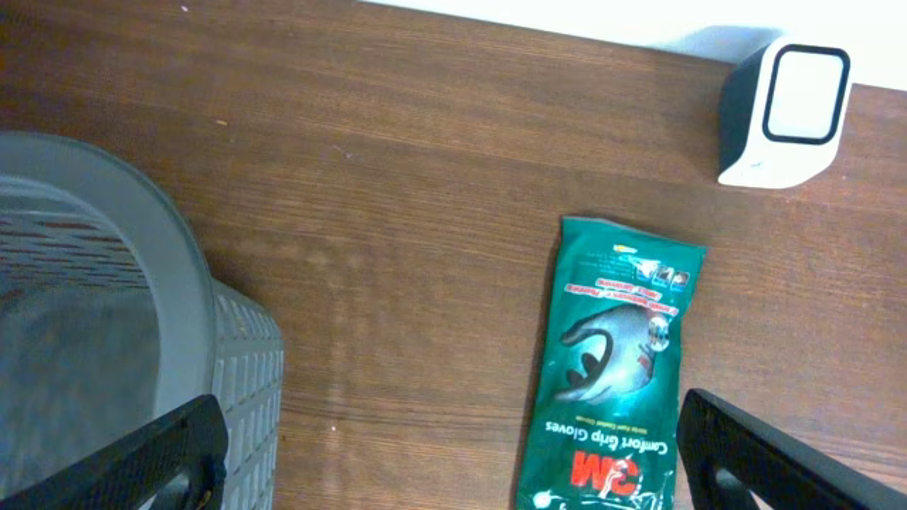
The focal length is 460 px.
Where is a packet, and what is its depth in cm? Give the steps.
Position in the image: (600, 459)
Opposite edges: (542, 362), (678, 379)
Size in the image = sqrt((678 - 542)**2 + (379 - 362)**2) = 137 px
Real size ~ 12.7 cm
Distance from the camera = focal length * real size / size in the image = 460 * 12.7 / 137 = 42.6 cm
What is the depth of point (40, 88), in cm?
43.8
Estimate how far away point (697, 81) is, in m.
0.49
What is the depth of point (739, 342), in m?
0.46
